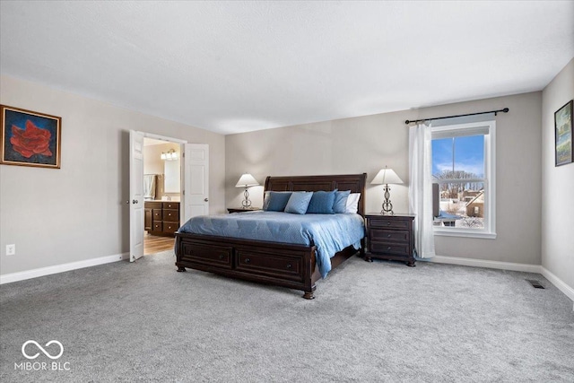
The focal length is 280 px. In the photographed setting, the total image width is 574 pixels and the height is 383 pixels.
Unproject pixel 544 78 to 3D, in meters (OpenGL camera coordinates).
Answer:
(3.10, 1.36, -3.34)

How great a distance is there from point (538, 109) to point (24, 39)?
231 inches

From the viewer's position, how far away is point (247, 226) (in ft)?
10.7

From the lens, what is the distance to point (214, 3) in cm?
204

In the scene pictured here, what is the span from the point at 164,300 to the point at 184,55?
2453mm

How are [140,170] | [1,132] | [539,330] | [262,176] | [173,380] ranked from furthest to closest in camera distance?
1. [262,176]
2. [140,170]
3. [1,132]
4. [539,330]
5. [173,380]

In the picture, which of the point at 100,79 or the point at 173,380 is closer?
the point at 173,380

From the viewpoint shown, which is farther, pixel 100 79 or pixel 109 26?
pixel 100 79

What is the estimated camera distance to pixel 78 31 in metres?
2.39

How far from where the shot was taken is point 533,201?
3748 mm

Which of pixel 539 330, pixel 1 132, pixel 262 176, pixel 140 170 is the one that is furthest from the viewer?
pixel 262 176

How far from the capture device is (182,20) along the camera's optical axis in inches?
88.1

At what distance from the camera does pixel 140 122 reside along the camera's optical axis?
15.9 feet

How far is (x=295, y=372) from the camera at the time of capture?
163cm

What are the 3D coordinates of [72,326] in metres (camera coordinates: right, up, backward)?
(-1.68, -1.06, -2.17)

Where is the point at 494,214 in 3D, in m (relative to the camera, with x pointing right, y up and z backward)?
(2.97, -0.33, -3.97)

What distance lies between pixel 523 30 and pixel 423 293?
258 cm

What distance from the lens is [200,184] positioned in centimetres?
583

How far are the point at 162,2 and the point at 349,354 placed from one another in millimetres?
2786

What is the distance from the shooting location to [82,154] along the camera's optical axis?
4051 millimetres

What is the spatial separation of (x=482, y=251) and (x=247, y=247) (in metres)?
3.42

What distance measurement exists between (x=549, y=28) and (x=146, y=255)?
5.86 m

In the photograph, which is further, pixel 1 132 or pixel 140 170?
pixel 140 170
